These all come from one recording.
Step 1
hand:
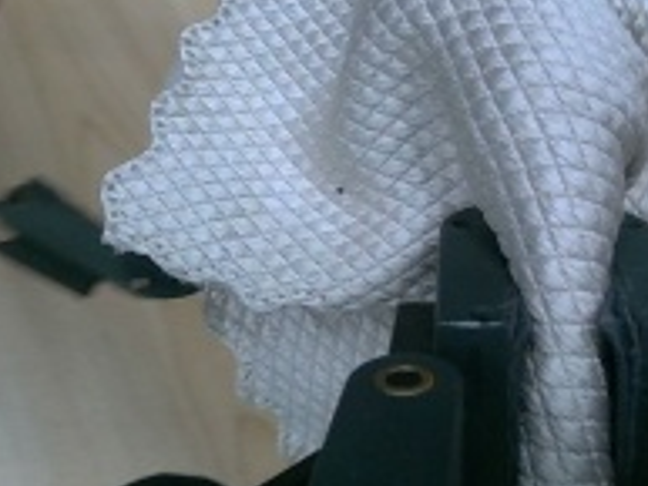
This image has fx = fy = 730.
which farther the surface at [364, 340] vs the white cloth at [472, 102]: The surface at [364, 340]
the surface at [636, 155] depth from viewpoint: 95 millimetres
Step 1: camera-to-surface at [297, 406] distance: 134 millimetres
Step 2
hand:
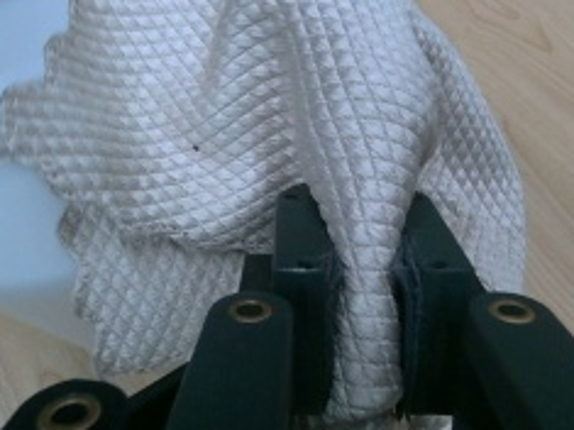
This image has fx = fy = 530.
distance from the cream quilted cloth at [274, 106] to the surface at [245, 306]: 41 millimetres
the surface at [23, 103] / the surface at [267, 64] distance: 45 millimetres
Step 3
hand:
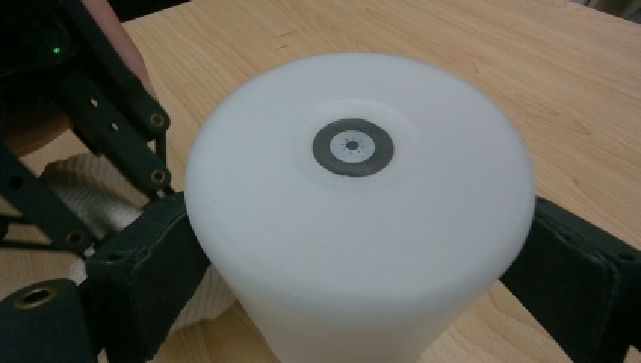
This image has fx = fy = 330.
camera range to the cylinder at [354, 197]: 61 millimetres
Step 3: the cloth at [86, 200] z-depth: 119 millimetres
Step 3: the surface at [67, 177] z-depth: 123 millimetres
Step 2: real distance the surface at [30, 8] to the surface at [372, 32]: 88 millimetres
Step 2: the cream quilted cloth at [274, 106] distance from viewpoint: 99 millimetres
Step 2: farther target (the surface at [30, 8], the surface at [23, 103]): The surface at [30, 8]
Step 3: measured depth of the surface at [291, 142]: 69 millimetres
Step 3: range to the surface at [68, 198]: 118 millimetres
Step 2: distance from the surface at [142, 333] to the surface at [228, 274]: 20 millimetres
